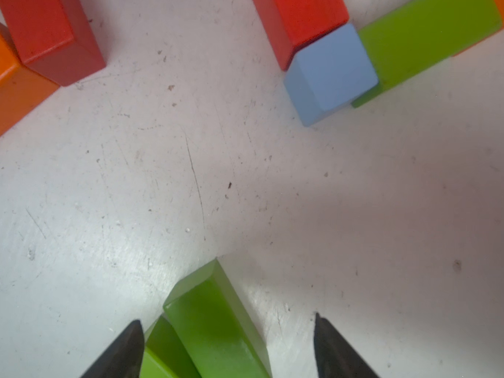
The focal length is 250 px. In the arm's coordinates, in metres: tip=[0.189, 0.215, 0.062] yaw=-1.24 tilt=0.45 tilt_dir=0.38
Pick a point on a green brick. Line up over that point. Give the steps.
Green brick: at (219, 338)
Where the gripper would land: (235, 289)
Error right in the image ≈ -0.008 m
Error up in the image ≈ -0.018 m
Image right, in the arm's axes = (cos(yaw), sin(yaw)) = (cos(-1.24), sin(-1.24)) = (0.325, -0.946)
Image up, in the arm's axes = (-sin(yaw), cos(yaw)) = (0.946, 0.325)
Move = error right * image right + error up * image up = -0.008 * (0.325, -0.946) + (-0.018) * (0.946, 0.325) = (-0.020, 0.002) m
Goal = tip + move = (0.189, 0.215) + (-0.020, 0.002) = (0.169, 0.217) m
Distance to move = sqrt((-0.020)^2 + 0.002^2) = 0.02010 m
Lined up before moving (within 0.02 m)? 0.02010 >= 0.02, so no
